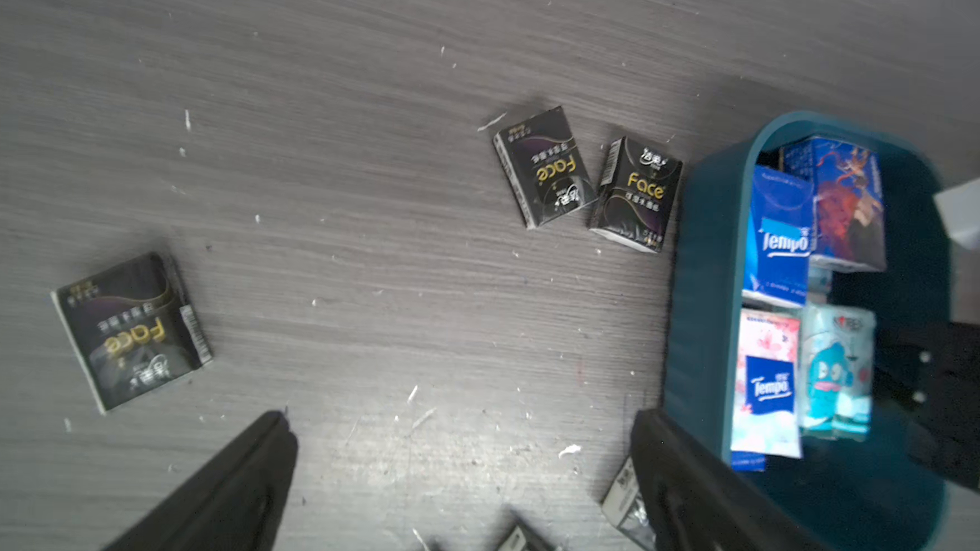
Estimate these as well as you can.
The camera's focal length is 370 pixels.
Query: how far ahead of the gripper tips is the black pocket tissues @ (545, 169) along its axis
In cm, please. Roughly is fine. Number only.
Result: 16
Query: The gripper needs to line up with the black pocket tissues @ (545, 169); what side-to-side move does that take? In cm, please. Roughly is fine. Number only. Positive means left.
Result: -6
